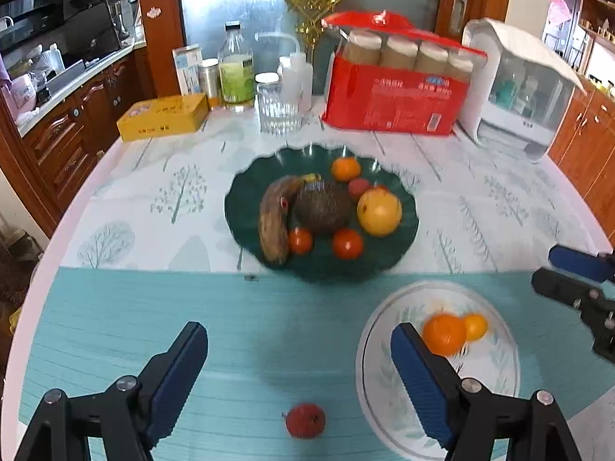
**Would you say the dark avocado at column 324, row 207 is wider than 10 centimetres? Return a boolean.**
False

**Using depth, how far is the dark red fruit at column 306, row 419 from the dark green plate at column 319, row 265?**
distance from the dark red fruit at column 306, row 419 to the dark green plate at column 319, row 265 is roughly 16.3 centimetres

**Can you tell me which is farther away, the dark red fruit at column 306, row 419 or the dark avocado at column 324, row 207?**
Comparing the dark red fruit at column 306, row 419 with the dark avocado at column 324, row 207, the object at greater depth is the dark avocado.

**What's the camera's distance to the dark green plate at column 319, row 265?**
From where the picture was taken, the dark green plate at column 319, row 265 is about 30.8 centimetres away.

